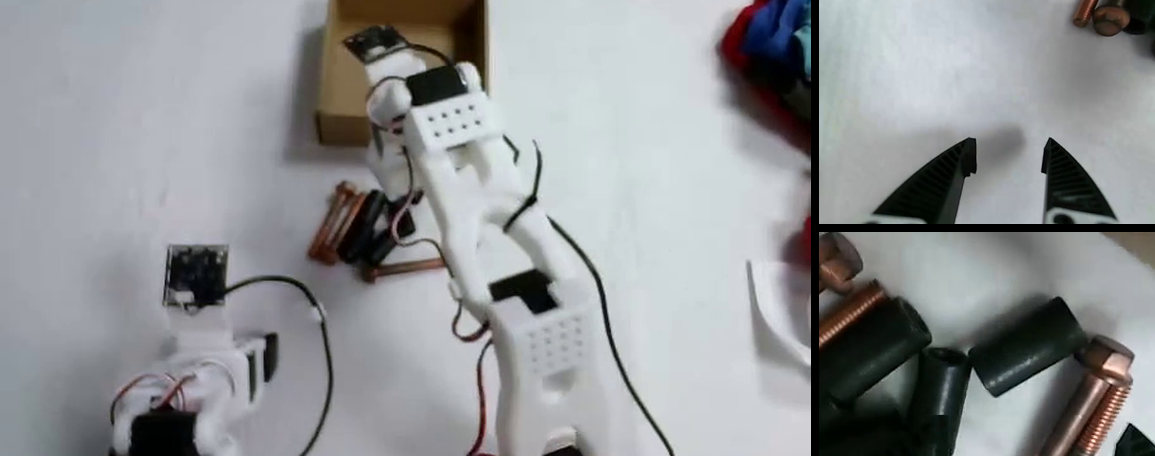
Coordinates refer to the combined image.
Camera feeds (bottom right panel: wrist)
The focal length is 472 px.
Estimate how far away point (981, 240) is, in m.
0.144
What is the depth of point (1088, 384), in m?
0.148
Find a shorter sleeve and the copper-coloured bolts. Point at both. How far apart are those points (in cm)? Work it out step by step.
Shorter sleeve: pixel (1028, 346), depth: about 13.7 cm
Copper-coloured bolts: pixel (1066, 428), depth: about 15.3 cm
Difference in the image plane: about 2.9 cm
Depth difference = 15.3 - 13.7 = 1.6 cm
Straight-line distance = sqrt(difference in the image plane^2 + depth difference^2) = sqrt(2.9^2 + 1.6^2) = 3.3 cm
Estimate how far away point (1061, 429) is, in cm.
15.4
